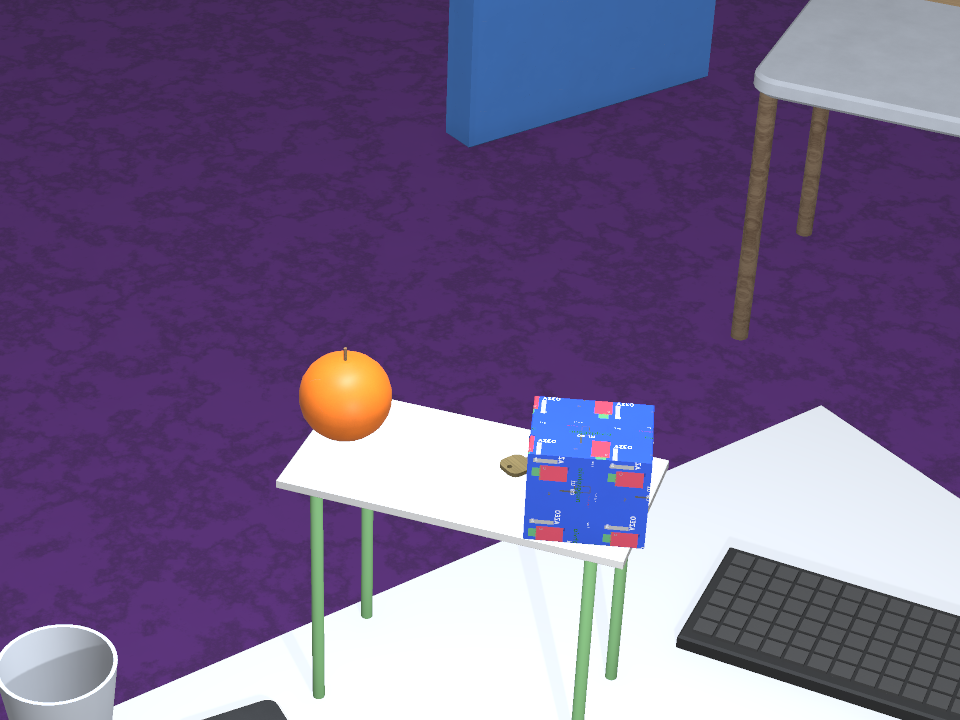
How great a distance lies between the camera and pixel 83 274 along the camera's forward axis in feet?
10.992

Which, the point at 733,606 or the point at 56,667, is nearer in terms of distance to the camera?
the point at 56,667

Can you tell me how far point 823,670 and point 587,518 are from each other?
30.9cm

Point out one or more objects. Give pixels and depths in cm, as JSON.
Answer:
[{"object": "keyboard", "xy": [829, 637], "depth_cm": 161.0}]

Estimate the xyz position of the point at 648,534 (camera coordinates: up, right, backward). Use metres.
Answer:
(-0.150, 0.145, -1.742)

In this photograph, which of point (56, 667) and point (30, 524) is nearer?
point (56, 667)

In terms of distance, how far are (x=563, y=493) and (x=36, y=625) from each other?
1413mm

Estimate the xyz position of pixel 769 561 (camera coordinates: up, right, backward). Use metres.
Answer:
(-0.169, 0.243, -1.694)

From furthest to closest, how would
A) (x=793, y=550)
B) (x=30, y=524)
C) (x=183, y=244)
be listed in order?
(x=183, y=244) > (x=30, y=524) > (x=793, y=550)

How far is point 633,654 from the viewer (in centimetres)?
161.0

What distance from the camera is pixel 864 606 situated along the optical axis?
1.644 metres

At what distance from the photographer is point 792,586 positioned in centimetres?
166.7

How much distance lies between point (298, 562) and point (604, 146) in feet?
4.455

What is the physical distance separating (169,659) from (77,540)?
0.284 metres

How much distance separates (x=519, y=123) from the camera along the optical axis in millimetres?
3828

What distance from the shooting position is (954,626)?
1.631 meters

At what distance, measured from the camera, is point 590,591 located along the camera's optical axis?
1412mm

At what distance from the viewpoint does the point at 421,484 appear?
144.3cm
